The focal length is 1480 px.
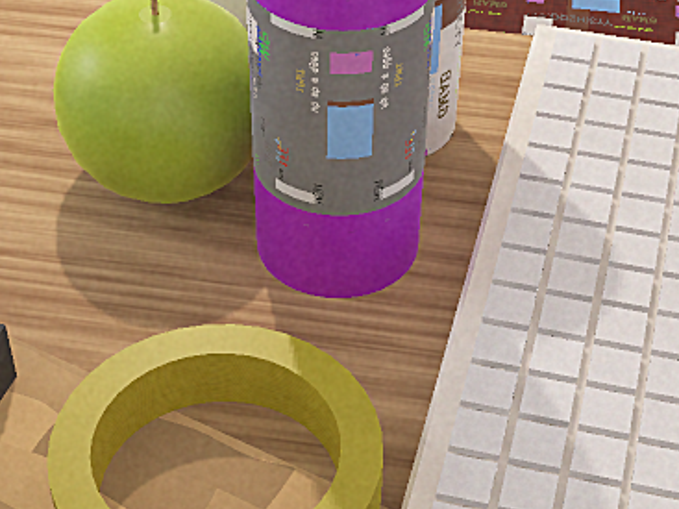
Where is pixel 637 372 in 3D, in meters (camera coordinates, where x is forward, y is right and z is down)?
(0.479, 0.097, 0.039)

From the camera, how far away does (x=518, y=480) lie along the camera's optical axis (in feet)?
1.467

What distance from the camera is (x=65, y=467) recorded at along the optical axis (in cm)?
44.0

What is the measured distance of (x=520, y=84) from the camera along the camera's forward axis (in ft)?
1.955

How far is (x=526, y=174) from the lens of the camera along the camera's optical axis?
0.549 m

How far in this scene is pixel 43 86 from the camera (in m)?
0.612

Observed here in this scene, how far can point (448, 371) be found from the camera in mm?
483

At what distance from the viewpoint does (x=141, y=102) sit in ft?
1.672

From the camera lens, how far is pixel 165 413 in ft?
1.595
